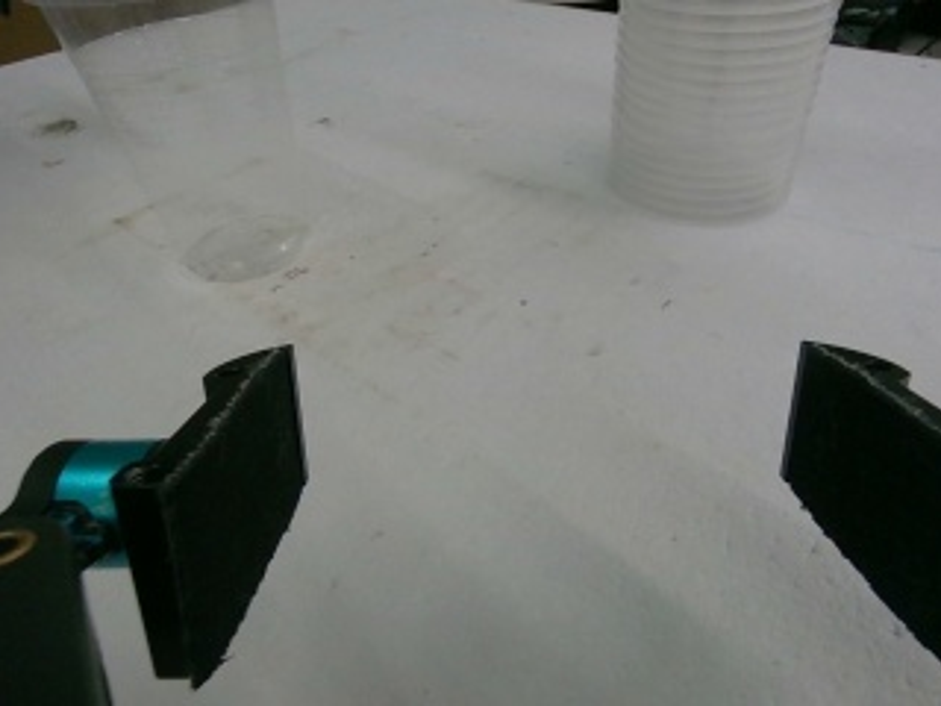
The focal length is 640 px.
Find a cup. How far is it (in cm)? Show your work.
Position in the image: (721, 57)
Endpoints: (617, 102), (807, 112)
Span in the image = √((807 - 617)² + (112 - 102)²) = 190 px
Physical span ≈ 6.4 cm
Depth = focal length × physical span / span in the image = 640 × 6.4 / 190 = 21.6 cm
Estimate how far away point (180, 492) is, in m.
0.07
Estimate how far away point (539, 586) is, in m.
0.13
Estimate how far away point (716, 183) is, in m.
0.22
